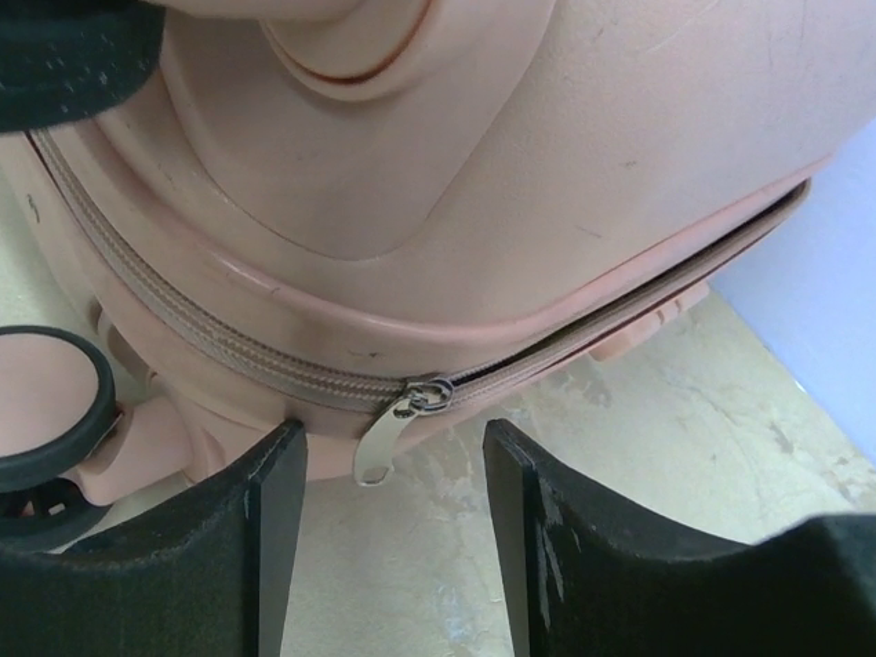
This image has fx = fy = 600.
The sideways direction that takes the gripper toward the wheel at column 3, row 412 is left.
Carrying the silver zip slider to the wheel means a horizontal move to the left in the frame.
